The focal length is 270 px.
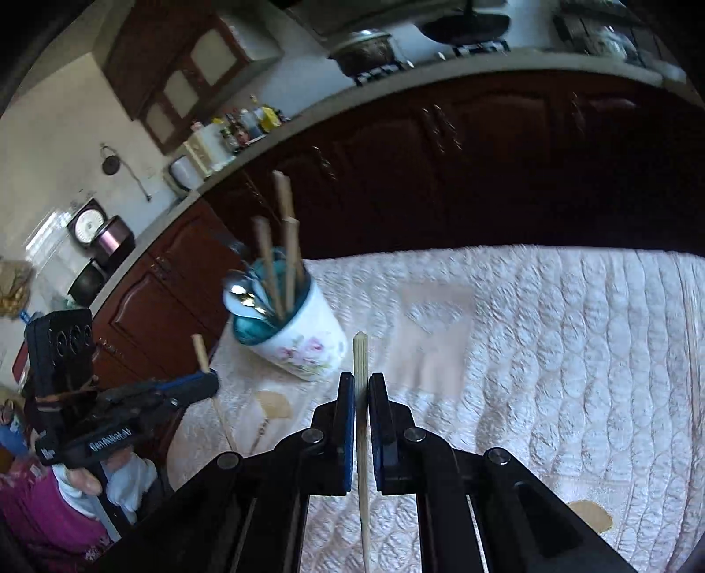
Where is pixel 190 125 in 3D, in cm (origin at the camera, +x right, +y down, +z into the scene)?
(-101.0, -115.2, 113.8)

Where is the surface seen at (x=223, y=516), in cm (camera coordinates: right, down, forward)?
(-3.3, 5.1, 4.8)

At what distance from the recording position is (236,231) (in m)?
1.325

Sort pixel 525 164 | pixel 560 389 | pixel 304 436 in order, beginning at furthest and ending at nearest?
pixel 525 164
pixel 560 389
pixel 304 436

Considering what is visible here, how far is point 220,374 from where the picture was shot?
0.449 metres

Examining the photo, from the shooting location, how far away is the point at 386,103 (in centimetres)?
61.0

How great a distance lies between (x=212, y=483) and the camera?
0.189 feet

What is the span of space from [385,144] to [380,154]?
43 mm

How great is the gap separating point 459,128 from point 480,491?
825 mm

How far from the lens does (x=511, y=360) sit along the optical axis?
24.6cm

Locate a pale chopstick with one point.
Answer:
(360, 357)

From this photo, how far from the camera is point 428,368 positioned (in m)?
0.289

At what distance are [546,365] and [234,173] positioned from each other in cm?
125.0

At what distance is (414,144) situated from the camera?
0.693 metres

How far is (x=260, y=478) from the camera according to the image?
6.6 cm

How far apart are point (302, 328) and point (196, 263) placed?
120.4 cm

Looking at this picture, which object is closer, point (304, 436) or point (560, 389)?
point (304, 436)

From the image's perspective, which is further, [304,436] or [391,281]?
[391,281]
